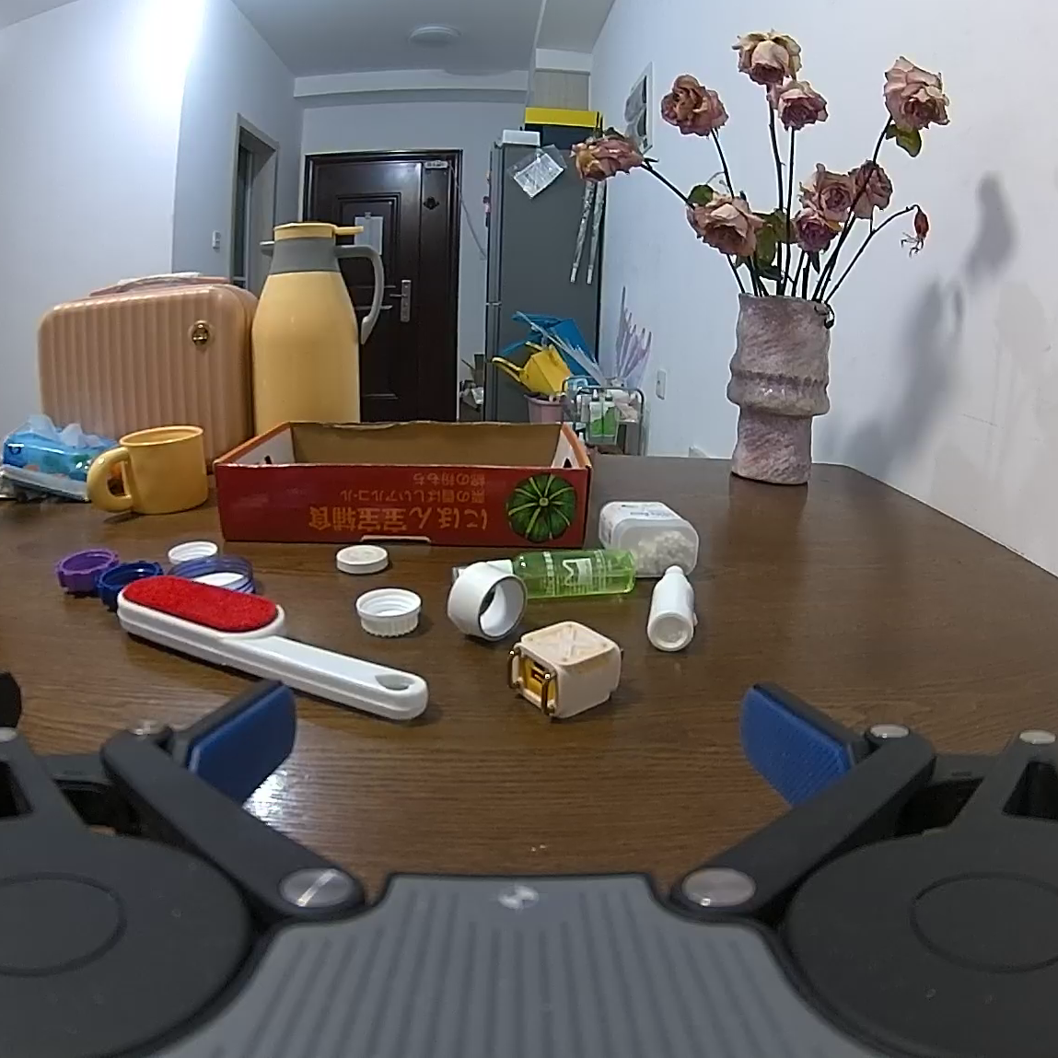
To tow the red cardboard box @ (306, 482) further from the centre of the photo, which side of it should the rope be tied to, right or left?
left
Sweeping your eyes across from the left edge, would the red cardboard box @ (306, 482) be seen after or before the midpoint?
before
